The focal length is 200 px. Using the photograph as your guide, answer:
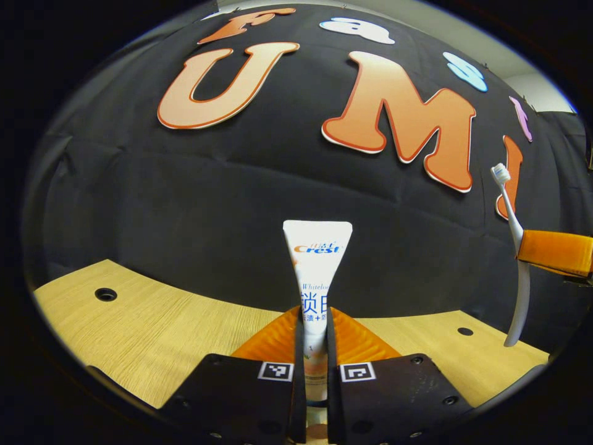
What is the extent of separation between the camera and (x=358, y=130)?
0.30 m

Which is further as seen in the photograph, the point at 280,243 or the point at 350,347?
the point at 280,243

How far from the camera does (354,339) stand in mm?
88

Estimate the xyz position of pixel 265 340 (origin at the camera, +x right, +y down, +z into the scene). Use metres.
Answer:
(-0.019, 0.076, 0.092)

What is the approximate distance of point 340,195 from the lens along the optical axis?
1.104 feet

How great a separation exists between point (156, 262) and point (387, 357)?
480 millimetres

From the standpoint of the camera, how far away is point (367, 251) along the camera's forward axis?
14.08 inches

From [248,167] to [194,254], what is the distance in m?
0.23

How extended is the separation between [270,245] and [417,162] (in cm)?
34.1

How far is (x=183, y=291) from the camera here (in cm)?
37.4

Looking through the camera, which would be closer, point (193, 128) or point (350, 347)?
point (350, 347)

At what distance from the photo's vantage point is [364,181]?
329 millimetres

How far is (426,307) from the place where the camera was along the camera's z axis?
39.8 cm

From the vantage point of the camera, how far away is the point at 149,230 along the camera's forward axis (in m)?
0.35

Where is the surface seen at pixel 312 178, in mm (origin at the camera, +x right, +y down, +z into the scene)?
(28, -87, 331)

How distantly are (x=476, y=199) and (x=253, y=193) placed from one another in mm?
507

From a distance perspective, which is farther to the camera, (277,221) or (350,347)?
(277,221)

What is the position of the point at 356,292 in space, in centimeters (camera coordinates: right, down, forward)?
(12.5, 16.9, 37.9)

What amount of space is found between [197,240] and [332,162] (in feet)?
1.01

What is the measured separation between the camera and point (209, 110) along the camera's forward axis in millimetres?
307

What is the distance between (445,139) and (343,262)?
37.6 cm
